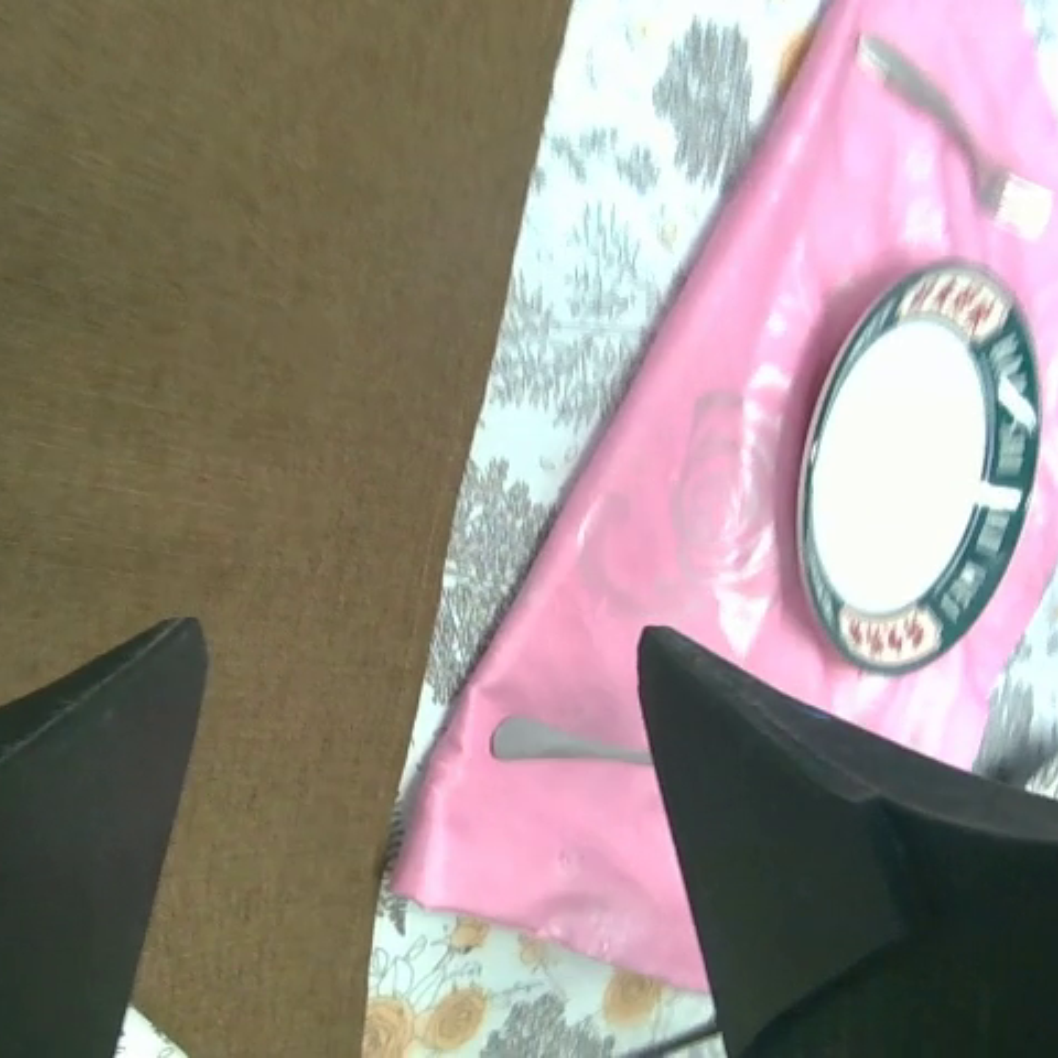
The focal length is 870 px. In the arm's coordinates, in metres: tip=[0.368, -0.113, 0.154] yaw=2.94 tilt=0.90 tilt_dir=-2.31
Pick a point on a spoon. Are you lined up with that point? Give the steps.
Spoon: pixel (519, 739)
Going straight down, the gripper lands at: (186, 544)
Error right in the image ≈ 0.128 m
Error up in the image ≈ -0.086 m
Image right, in the arm's axes = (cos(yaw), sin(yaw)) = (cos(2.94), sin(2.94)) = (-0.980, 0.200)
Image up, in the arm's axes = (-sin(yaw), cos(yaw)) = (-0.200, -0.980)
Move = error right × image right + error up × image up = 0.128 × (-0.980, 0.200) + (-0.086) × (-0.200, -0.980) = (-0.108, 0.110) m
New position = tip + move = (0.368, -0.113) + (-0.108, 0.110) = (0.260, -0.003) m
Length of the move = √((-0.108)² + 0.110²) = 0.154 m
Lined up (within 0.02 m)? 0.154 ≥ 0.02, so no
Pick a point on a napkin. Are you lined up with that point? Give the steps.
Napkin: pixel (675, 527)
Going straight down, the gripper lands at: (186, 544)
Error right in the image ≈ 0.201 m
Error up in the image ≈ -0.008 m
Image right, in the arm's axes = (cos(yaw), sin(yaw)) = (cos(2.94), sin(2.94)) = (-0.980, 0.200)
Image up, in the arm's axes = (-sin(yaw), cos(yaw)) = (-0.200, -0.980)
Move = error right × image right + error up × image up = 0.201 × (-0.980, 0.200) + (-0.008) × (-0.200, -0.980) = (-0.195, 0.048) m
New position = tip + move = (0.368, -0.113) + (-0.195, 0.048) = (0.173, -0.065) m
Length of the move = √((-0.195)² + 0.048²) = 0.201 m
Lined up (within 0.02 m)? 0.201 ≥ 0.02, so no
